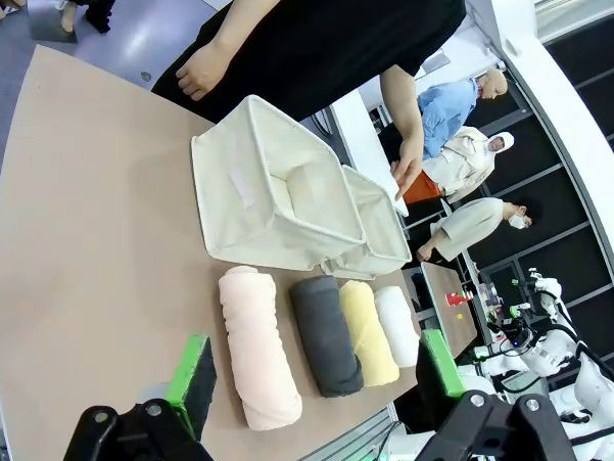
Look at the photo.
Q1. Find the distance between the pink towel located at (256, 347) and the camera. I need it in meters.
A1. 0.436

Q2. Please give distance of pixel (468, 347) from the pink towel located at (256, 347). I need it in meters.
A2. 2.415

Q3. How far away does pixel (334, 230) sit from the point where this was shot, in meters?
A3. 0.718

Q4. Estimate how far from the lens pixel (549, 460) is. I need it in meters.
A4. 0.065

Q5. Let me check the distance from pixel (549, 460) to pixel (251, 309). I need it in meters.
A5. 0.417

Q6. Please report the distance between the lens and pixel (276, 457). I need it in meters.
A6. 0.442

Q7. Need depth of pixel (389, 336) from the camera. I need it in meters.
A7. 0.876

